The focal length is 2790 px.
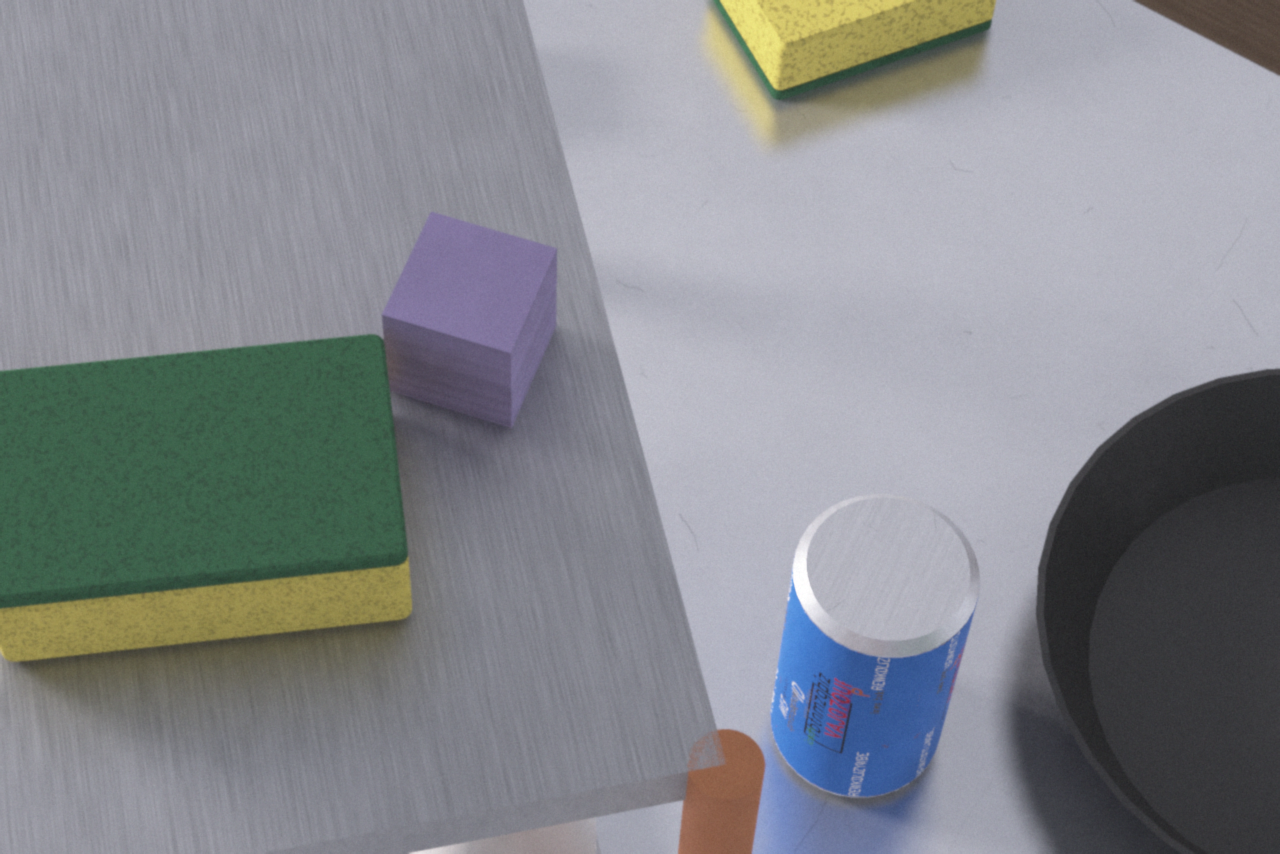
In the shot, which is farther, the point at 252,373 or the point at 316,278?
the point at 316,278

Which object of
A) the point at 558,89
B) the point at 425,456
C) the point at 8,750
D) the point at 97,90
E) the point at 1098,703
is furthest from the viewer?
the point at 558,89

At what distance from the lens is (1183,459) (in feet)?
3.705

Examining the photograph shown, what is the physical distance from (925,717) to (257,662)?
0.367 meters

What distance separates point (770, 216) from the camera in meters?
1.216

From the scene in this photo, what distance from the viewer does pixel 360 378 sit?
0.722 m

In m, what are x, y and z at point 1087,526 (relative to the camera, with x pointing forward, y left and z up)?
(1.102, -0.177, -0.039)

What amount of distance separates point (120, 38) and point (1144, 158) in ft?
1.837

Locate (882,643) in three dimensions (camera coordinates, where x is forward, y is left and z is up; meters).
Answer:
(0.965, -0.084, -0.075)

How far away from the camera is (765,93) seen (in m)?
1.253

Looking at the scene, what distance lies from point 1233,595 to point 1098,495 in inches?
2.74

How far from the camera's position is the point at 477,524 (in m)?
0.740

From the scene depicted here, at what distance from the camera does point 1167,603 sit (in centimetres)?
111.2

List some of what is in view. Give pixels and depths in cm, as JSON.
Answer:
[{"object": "can", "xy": [872, 643], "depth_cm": 96.6}]

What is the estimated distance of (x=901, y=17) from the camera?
1239mm

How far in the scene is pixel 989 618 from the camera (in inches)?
43.73

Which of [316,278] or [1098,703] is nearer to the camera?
[316,278]

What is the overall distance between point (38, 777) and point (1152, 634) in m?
0.540
